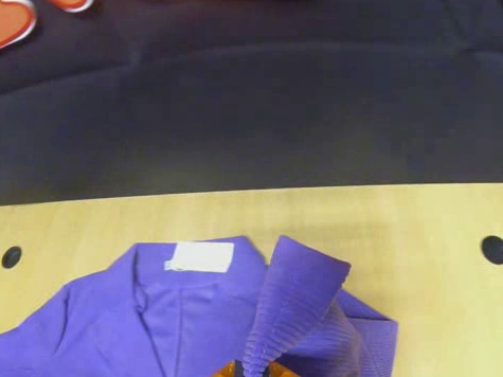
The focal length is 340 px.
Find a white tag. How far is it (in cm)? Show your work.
Pixel: (198, 257)
Edge pixels: (173, 256), (232, 258)
Apparent size = √((232 - 173)² + (258 - 256)²) = 59 px
Real size ≈ 8.9 cm
Depth = focal length · real size / apparent size = 340 · 8.9 / 59 = 51.3 cm
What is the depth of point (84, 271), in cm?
51.1
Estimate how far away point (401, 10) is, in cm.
20.0
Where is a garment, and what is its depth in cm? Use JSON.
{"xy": [141, 326], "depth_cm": 42.0}
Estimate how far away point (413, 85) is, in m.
0.288
